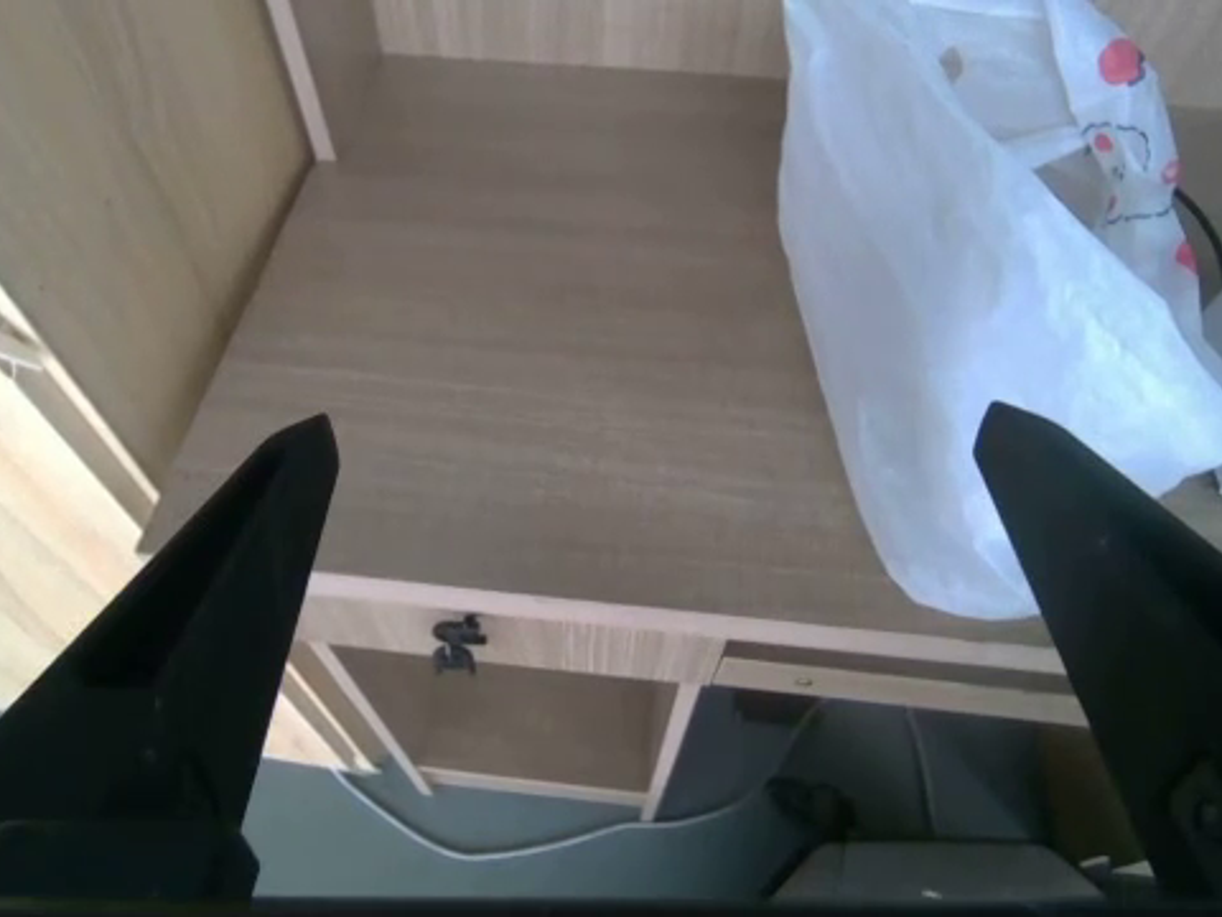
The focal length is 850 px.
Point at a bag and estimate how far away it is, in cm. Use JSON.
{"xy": [991, 253], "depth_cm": 29.7}
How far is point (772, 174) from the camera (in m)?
0.590
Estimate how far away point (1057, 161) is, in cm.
46.7
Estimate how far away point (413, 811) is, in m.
1.013
